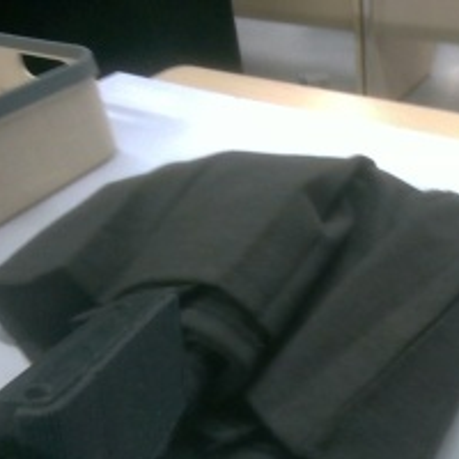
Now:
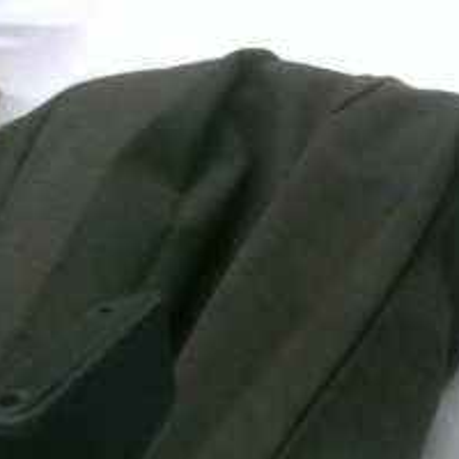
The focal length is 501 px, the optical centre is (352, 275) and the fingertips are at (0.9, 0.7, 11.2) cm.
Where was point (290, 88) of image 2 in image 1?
[387, 184]
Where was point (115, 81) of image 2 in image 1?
[262, 155]
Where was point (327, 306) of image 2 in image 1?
[415, 300]
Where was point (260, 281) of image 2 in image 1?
[376, 277]
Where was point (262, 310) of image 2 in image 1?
[377, 293]
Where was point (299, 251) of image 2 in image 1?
[402, 266]
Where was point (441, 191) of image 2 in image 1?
out of view
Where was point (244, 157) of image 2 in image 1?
[352, 218]
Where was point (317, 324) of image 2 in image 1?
[411, 307]
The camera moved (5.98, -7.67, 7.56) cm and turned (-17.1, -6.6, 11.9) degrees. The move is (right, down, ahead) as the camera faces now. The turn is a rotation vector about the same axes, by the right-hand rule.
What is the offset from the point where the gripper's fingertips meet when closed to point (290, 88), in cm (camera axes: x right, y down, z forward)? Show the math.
Same point in image 1: (387, 184)
Lens distortion: small
Corrected for the turn = (387, 184) rotated by (17.1, 6.6, -11.9) degrees = (414, 1)
Shift in x = 414 − 290 = 124 px
Pixels from centre = 414 − 352 = 62 px
Depth = (focal length × move right − pixels from centre × move ahead) / shift = (501 × 5.98 − 62 × 7.56) / 124 = (2995.98 − 468.72) / 124 = 2527.26 / 124 = 20.4 cm
Right of the camera = (x − centre x) × depth / focal length = (290 − 352) × 20.4 / 501 = -2.5 cm
Down from the camera = (y − centre y) × depth / focal length = (88 − 275) × 20.4 / 501 = -7.6 cm
From the fingertips = (right, down, depth) − fingertips = (-2.5, -7.6, 20.4) − (0.9, 0.7, 11.2) = (-3.4, -8.3, 9.2) cm
If I closed now, would that point be between the fingertips? no
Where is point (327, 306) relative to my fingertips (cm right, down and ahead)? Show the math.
Same point in image 1: (415, 300)
Lens distortion: small
Corrected for the turn = (415, 300) rotated by (17.1, 6.6, -11.9) degrees = (466, 127)
Shift in y = 127 − 306 = -179 px
Pixels from centre = 127 − 275 = -148 px
Depth = (focal length × move down − pixels from centre × move ahead) / shift = (501 × (-7.67) − (-148) × 7.56) / (-179) = (-3842.67 − (-1118.88)) / (-179) = -2723.79 / (-179) = 15.2 cm
Right of the camera = (x − centre x) × depth / focal length = (327 − 352) × 15.2 / 501 = -0.8 cm
Down from the camera = (y − centre y) × depth / focal length = (306 − 275) × 15.2 / 501 = 0.9 cm
From the fingertips = (right, down, depth) − fingertips = (-0.8, 0.9, 15.2) − (0.9, 0.7, 11.2) = (-1.7, 0.2, 4.0) cm
If I closed now, would that point be between the fingertips? no
